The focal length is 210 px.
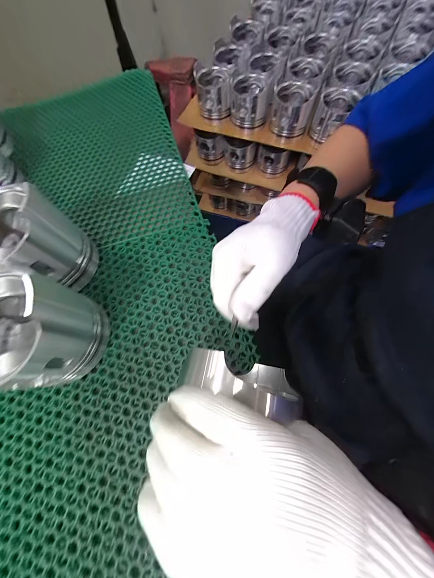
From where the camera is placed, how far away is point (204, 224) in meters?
0.308

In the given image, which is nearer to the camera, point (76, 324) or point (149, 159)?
point (76, 324)

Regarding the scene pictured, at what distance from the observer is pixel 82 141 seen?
384 mm

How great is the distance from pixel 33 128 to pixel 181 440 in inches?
22.81

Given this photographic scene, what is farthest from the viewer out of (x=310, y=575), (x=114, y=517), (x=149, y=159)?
(x=149, y=159)

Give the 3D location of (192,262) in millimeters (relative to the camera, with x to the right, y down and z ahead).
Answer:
(-33, -35, 286)

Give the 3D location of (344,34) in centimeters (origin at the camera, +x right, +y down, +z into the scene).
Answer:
(36.4, -72.6, 60.8)

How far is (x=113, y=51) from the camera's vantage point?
76.8cm

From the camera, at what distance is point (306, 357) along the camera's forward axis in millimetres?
360

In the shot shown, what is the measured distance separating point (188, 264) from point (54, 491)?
270mm

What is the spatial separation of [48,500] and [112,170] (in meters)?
0.429

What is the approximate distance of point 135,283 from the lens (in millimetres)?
279

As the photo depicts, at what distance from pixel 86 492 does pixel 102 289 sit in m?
0.211

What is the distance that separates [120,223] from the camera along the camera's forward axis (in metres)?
0.316

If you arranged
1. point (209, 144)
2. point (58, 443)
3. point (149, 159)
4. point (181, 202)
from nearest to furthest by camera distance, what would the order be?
1. point (58, 443)
2. point (181, 202)
3. point (149, 159)
4. point (209, 144)

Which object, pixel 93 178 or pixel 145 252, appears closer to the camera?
pixel 145 252

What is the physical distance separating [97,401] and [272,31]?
39.54 inches

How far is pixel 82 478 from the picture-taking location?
0.210 meters

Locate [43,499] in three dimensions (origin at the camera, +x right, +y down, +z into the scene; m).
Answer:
(-0.168, 0.204, 0.206)

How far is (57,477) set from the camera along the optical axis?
0.694 ft

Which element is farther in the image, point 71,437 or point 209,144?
point 209,144

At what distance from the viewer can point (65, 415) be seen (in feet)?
0.757

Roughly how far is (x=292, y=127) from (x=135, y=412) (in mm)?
695
